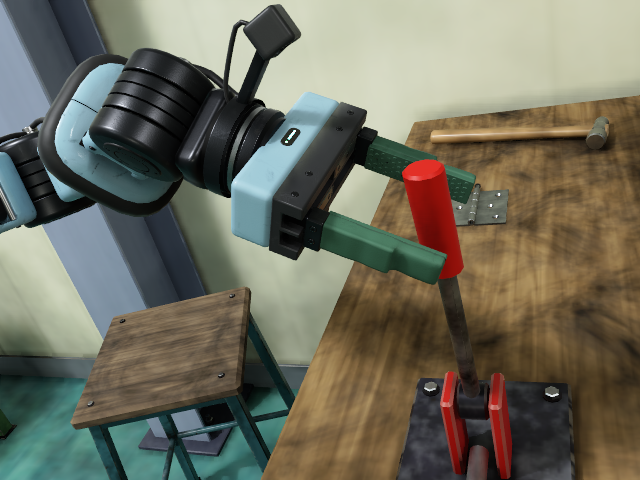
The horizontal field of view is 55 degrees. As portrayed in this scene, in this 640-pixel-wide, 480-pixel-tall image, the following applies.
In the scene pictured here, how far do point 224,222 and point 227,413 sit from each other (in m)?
0.63

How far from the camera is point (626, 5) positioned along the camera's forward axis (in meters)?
1.11

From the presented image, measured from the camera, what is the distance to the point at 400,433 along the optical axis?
1.990ft

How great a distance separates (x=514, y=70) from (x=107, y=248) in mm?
1007

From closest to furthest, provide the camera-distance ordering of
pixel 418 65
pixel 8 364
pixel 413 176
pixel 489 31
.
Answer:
pixel 413 176
pixel 489 31
pixel 418 65
pixel 8 364

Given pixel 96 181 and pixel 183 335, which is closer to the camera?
pixel 96 181

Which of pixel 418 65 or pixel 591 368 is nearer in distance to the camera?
pixel 591 368

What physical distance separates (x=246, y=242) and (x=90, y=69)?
1.21 meters

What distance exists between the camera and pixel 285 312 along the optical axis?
178.4 cm

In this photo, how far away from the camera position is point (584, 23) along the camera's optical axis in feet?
3.76

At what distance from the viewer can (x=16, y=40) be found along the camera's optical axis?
4.052ft

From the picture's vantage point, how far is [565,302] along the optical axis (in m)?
0.71

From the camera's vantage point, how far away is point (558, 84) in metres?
1.22

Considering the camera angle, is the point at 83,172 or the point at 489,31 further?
the point at 489,31

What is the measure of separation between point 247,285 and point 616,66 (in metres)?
1.08

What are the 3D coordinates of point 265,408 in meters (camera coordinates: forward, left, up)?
(1.898, 0.168, -0.520)

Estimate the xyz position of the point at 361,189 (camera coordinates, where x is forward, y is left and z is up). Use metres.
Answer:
(1.484, -0.100, 0.122)

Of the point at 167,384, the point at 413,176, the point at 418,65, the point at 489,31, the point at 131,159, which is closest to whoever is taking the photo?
the point at 413,176

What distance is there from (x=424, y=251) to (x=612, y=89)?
1.02 m

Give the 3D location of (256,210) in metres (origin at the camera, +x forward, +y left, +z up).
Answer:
(0.367, 0.038, 0.018)

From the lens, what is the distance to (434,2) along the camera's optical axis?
3.948 ft

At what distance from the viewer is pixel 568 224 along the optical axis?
0.84m

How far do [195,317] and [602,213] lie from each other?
81.2 cm
